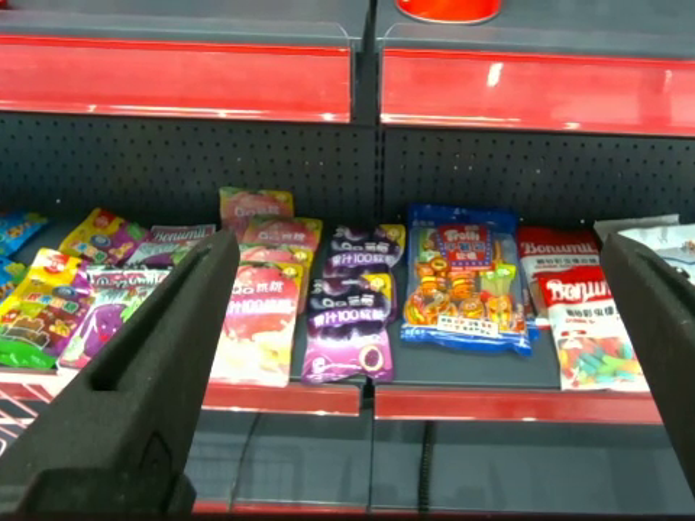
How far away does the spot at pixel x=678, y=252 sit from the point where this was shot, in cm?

I'd estimate 61.6cm.

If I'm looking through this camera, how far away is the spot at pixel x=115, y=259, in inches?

Close to 28.0in.

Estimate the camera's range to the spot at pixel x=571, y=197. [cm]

69.1cm, roughly.

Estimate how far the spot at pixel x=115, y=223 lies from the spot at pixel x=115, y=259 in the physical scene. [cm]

They're about 7.7cm apart.

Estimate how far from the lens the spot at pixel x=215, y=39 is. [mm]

Around 273mm.

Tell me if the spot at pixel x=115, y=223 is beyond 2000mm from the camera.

No.

